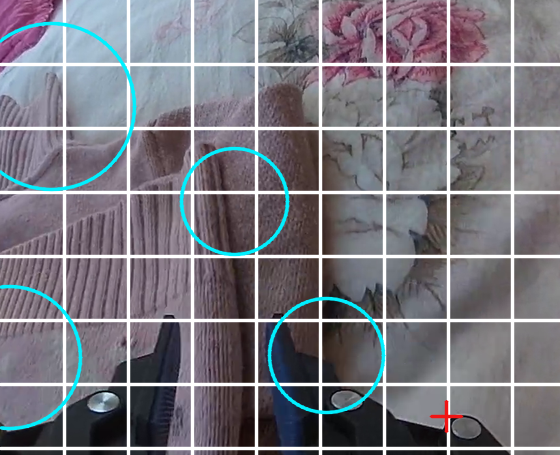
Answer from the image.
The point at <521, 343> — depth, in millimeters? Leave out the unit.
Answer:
131
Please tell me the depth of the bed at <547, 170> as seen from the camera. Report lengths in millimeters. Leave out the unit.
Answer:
158
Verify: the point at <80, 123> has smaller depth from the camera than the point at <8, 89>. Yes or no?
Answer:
yes
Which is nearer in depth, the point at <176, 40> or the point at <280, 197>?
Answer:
point at <280, 197>
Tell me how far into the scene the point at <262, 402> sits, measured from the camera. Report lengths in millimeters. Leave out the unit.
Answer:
143
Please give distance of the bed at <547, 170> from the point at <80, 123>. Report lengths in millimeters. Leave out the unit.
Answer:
338
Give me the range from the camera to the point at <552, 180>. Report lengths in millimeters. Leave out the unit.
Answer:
154
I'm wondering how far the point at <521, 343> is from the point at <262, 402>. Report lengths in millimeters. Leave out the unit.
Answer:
104
